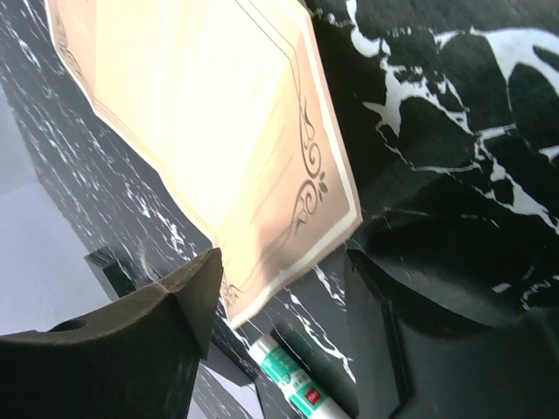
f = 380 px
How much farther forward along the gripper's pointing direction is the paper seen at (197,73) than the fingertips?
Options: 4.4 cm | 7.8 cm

7.8 cm

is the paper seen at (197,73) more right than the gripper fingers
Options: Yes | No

No

